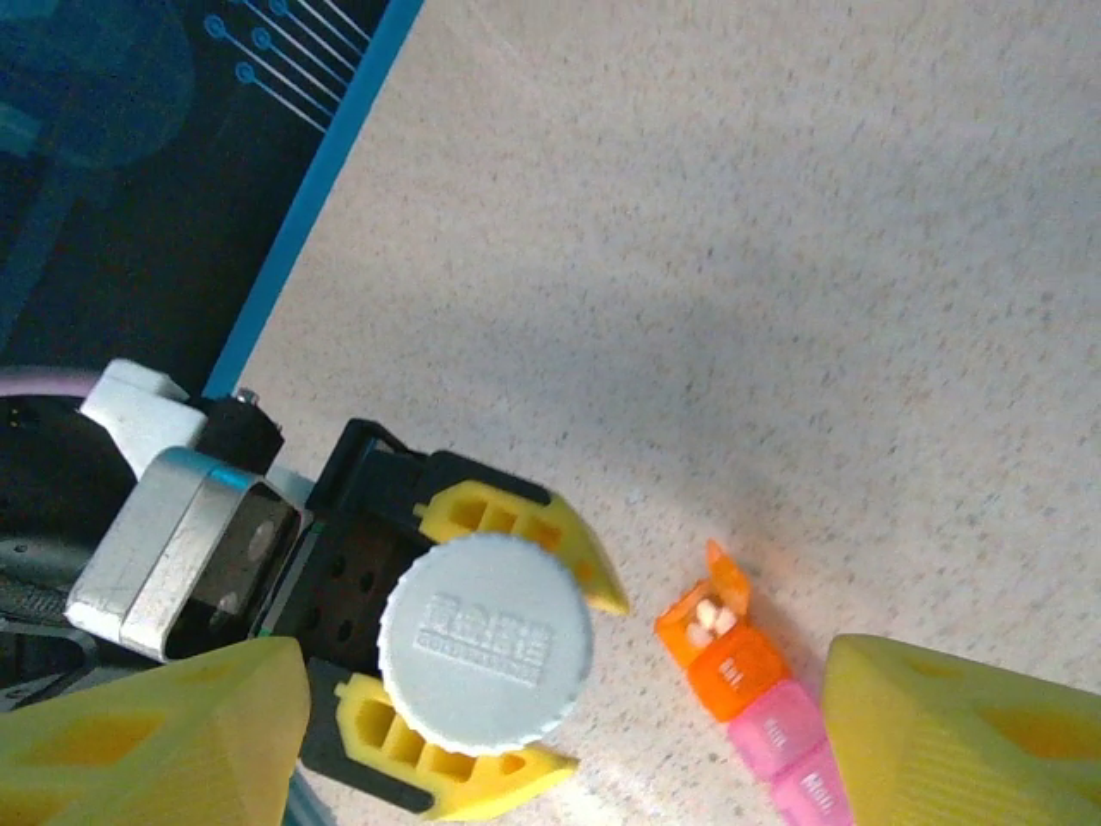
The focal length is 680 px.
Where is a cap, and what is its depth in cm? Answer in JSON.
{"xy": [487, 627], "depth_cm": 12.8}
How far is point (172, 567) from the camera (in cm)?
15.9
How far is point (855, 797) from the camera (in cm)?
8.5
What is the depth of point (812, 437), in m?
0.339
